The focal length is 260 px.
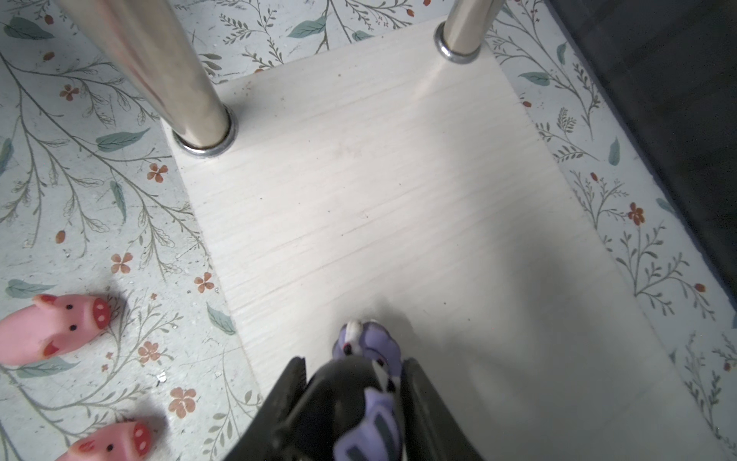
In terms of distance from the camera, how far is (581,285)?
0.469 ft

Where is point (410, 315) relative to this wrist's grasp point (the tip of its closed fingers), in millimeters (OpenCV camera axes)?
(28, -9, 33)

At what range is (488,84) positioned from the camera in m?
0.162

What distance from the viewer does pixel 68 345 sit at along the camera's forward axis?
14.4cm

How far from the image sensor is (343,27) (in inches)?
9.25

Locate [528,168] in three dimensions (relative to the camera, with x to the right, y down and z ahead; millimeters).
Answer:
(103, -31, 153)

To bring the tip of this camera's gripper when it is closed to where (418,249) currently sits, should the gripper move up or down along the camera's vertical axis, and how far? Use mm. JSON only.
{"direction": "up", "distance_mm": 38}

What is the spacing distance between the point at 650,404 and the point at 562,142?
19.6cm

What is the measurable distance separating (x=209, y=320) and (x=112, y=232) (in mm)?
87

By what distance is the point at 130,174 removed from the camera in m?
0.185

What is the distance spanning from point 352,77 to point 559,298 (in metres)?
0.162

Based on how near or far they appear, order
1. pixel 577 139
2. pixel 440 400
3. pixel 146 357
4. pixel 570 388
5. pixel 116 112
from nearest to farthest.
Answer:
1. pixel 440 400
2. pixel 570 388
3. pixel 146 357
4. pixel 116 112
5. pixel 577 139

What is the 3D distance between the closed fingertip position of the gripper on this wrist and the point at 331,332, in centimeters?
2.8

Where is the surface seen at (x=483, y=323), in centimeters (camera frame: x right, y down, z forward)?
(6.5, 4.7, 13.1)

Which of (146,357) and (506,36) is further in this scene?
(506,36)

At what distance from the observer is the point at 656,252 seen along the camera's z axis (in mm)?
231

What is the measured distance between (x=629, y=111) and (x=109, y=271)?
0.493 metres

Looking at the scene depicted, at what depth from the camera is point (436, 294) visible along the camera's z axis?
0.429 ft

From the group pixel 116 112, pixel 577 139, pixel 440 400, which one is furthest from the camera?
pixel 577 139

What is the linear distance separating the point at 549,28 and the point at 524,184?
0.231 meters

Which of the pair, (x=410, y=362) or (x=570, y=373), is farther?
(x=570, y=373)

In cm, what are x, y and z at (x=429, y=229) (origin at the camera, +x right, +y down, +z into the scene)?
(3.9, 0.2, 13.7)

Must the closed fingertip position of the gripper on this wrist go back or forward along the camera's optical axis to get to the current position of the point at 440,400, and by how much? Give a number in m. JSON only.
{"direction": "back", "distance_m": 0.023}

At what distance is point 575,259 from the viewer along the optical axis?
0.145 meters

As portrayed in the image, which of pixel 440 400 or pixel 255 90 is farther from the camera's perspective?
pixel 255 90

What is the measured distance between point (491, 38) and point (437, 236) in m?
0.232

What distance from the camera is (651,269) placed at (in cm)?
22.7
